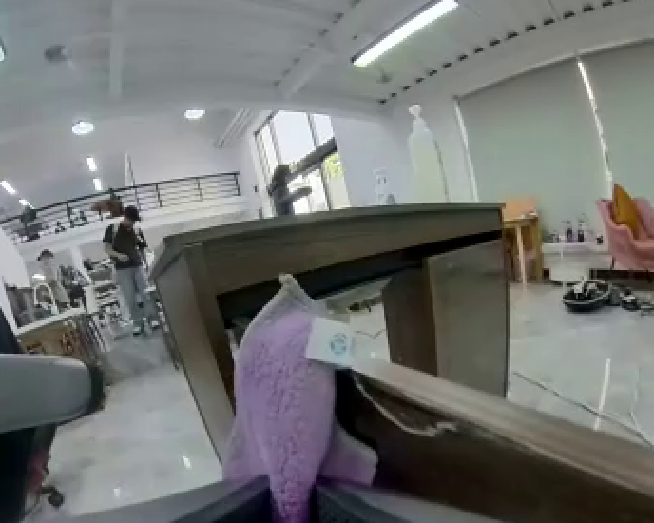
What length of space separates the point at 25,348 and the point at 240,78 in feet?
11.63

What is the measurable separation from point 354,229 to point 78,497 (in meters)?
1.49

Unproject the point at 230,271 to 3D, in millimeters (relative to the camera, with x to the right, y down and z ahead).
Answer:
(-97, 7, 284)

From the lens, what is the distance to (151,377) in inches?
85.86

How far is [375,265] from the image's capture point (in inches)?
17.11

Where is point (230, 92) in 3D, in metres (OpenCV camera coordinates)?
(-1.052, -2.028, 3.181)

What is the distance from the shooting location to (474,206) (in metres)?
0.62

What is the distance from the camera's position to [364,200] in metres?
5.39

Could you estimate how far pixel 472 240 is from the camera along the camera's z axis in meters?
0.63

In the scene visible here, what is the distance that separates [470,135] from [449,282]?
163.65 inches

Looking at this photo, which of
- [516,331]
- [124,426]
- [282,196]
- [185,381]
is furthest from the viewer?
[185,381]

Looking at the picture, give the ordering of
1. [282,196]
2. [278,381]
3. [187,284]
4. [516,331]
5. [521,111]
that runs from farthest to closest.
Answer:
[521,111] → [516,331] → [282,196] → [187,284] → [278,381]

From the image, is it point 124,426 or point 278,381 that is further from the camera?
point 124,426

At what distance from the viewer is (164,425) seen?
4.207ft

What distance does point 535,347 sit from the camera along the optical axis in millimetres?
1457

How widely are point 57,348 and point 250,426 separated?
108.16 inches

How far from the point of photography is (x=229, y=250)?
0.28 meters

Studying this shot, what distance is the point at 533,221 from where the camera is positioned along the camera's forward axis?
3.09 m

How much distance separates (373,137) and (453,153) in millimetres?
1461

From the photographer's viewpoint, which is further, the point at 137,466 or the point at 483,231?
the point at 137,466

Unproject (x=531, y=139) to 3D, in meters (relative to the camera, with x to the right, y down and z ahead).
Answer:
(2.522, -1.615, 3.275)

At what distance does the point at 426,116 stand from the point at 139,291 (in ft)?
15.37

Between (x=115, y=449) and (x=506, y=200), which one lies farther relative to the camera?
(x=506, y=200)
